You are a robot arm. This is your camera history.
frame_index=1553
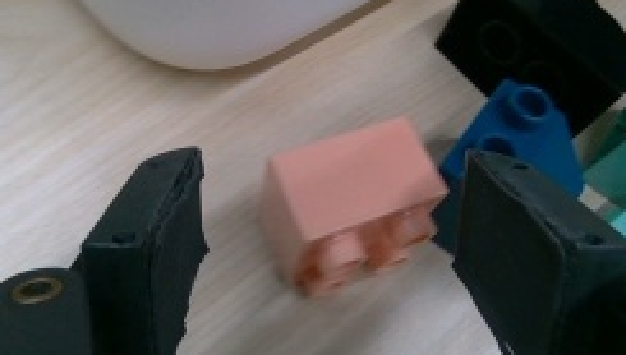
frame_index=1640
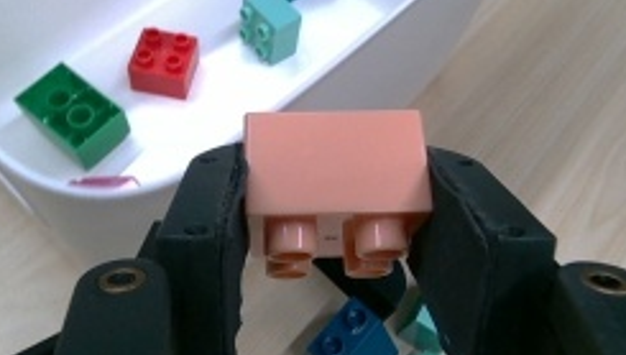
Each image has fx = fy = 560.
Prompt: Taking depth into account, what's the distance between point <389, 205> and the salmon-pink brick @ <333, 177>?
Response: I get 0.9 centimeters.

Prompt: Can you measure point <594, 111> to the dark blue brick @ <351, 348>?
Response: Estimated: 22.8 centimeters.

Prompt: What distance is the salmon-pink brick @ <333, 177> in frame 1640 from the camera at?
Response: About 8.4 centimeters.

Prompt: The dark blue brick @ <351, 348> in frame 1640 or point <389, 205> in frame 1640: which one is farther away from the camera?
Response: The dark blue brick @ <351, 348> in frame 1640 is farther.

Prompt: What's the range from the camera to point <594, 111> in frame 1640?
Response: About 35.3 centimeters.

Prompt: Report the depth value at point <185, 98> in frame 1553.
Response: That's 14.8 centimeters.

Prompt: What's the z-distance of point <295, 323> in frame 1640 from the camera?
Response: Depth: 26.5 centimeters.

